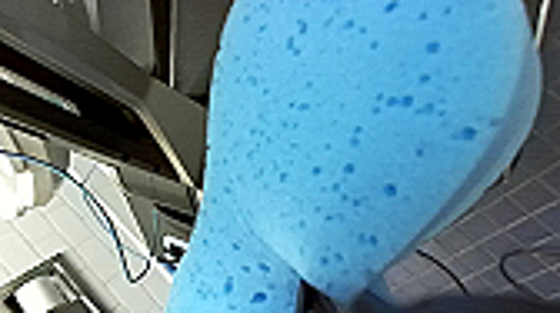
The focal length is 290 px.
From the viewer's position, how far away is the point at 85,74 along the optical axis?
20.6 cm

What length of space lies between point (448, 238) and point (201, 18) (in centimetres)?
65.0

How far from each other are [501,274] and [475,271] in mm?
47

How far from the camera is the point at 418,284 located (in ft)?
2.390

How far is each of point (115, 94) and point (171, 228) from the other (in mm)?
303

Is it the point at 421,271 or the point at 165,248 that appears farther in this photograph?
the point at 421,271

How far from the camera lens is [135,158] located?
25.2cm

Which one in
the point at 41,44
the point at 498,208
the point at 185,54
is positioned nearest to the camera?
the point at 41,44

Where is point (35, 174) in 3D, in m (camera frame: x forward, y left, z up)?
(0.538, 0.442, -0.029)

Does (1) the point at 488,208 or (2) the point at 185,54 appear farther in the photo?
(1) the point at 488,208

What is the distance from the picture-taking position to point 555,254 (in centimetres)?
54.4

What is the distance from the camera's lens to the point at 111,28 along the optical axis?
0.436 metres

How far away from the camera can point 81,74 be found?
0.672 feet

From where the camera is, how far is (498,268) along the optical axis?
0.609 m

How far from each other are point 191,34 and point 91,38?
7.96 inches

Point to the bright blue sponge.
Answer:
[358, 151]

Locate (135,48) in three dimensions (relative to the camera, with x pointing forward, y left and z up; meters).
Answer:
(0.428, 0.202, 0.164)

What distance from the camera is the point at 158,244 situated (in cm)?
52.1
